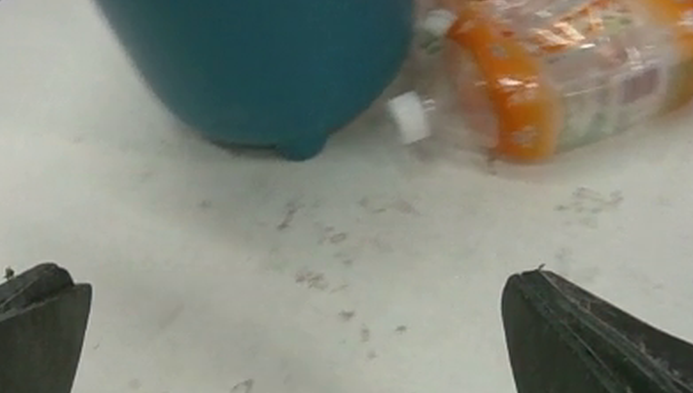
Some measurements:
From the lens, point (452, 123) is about 20.6 inches away.
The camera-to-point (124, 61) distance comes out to 24.9 inches.
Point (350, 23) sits 17.8 inches from the camera.
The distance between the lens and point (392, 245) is 18.6 inches.
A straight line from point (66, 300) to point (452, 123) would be 16.1 inches long.
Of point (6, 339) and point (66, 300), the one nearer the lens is point (6, 339).
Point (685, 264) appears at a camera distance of 17.0 inches.
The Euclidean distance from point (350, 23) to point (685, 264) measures 9.1 inches.
